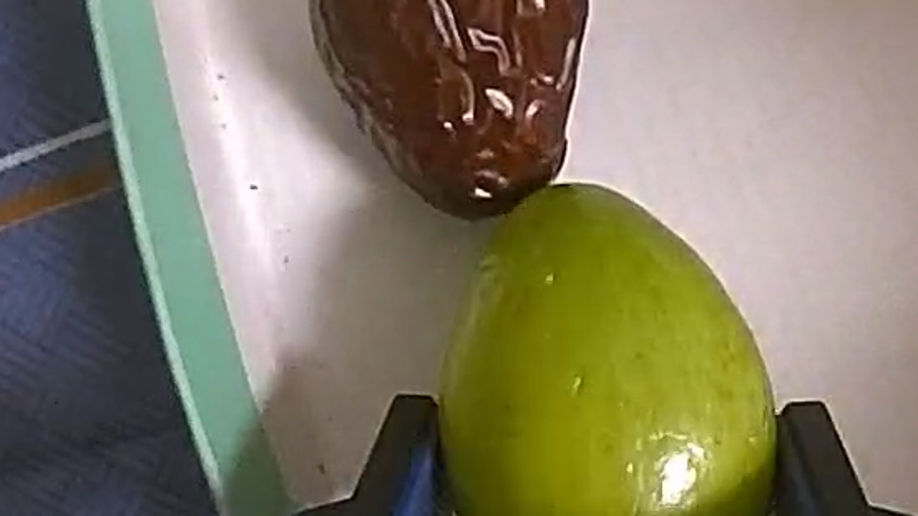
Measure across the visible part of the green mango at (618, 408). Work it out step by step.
True size ≈ 3.4 cm
Edge pixels: (440, 408), (772, 408)
Apparent size = 772 − 440 = 332 px
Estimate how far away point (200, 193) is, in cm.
12.0
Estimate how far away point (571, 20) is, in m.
0.118
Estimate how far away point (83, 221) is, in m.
0.129
